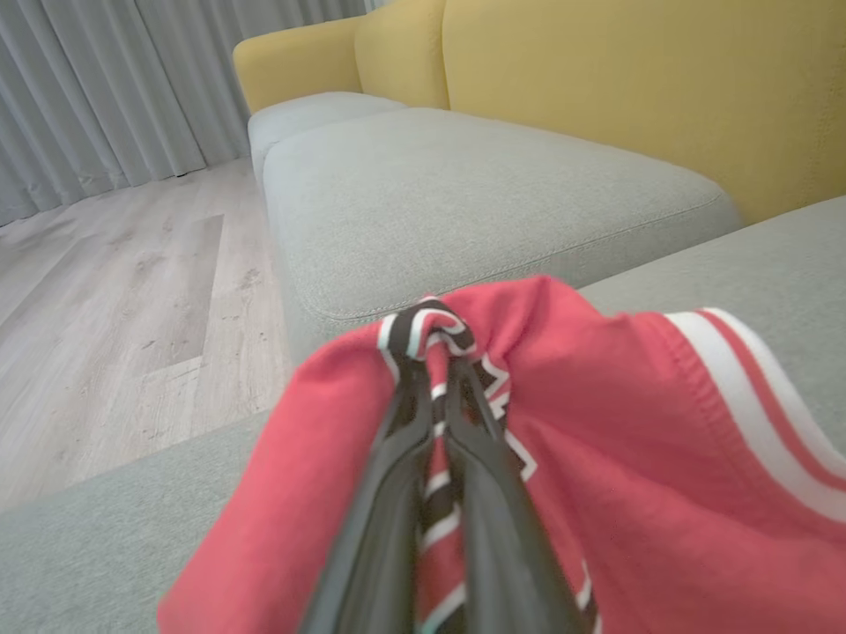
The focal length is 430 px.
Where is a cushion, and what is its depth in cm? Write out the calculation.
Pixel: (427, 201)
Edges: (278, 252), (640, 155)
Size in pixels = sqrt((640 - 278)^2 + (252 - 155)^2) = 375 px
True size ≈ 51.7 cm
Depth = focal length * true size / size in pixels = 430 * 51.7 / 375 = 59.3 cm
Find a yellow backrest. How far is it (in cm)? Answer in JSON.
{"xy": [796, 95], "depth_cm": 46.9}
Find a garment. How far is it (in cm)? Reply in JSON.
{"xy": [725, 531], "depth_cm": 9.3}
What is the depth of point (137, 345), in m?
1.114
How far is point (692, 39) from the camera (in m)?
0.555
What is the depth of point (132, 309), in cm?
128.7
